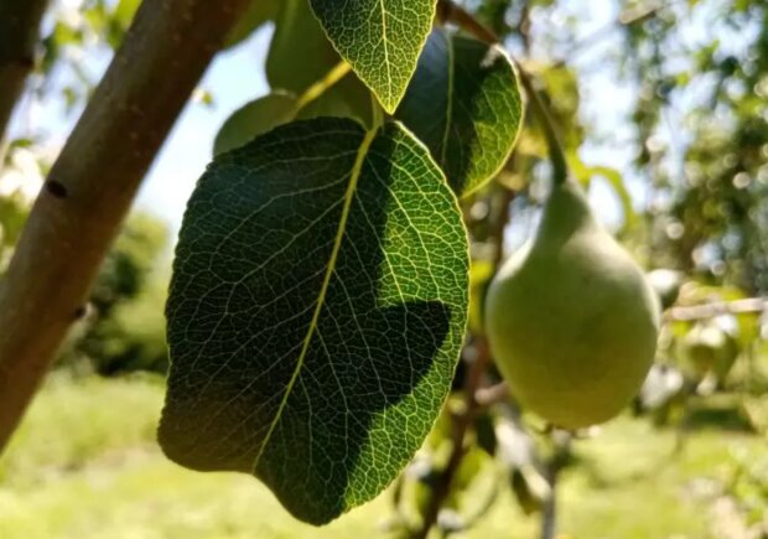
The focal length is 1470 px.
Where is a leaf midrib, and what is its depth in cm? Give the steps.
Pixel: (325, 284)
Endpoints: (255, 470), (377, 128)
Size in the image = sqrt((377 - 255)^2 + (470 - 128)^2) = 363 px
Physical size ≈ 6.9 cm
Depth = focal length * physical size / size in the image = 1470 * 6.9 / 363 = 27.9 cm
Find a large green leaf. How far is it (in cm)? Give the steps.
Pixel: (316, 311)
Endpoints: (279, 497), (353, 122)
Size in the image = sqrt((353 - 279)^2 + (497 - 122)^2) = 382 px
Physical size ≈ 7.0 cm
Depth = focal length * physical size / size in the image = 1470 * 7.0 / 382 = 26.9 cm
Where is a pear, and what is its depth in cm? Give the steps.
Pixel: (572, 317)
Endpoints: (562, 184), (580, 426)
Size in the image = sqrt((580 - 562)^2 + (426 - 184)^2) = 243 px
Physical size ≈ 5.7 cm
Depth = focal length * physical size / size in the image = 1470 * 5.7 / 243 = 34.5 cm
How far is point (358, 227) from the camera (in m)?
0.27
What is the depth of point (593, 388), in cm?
33.9
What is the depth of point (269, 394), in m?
0.27
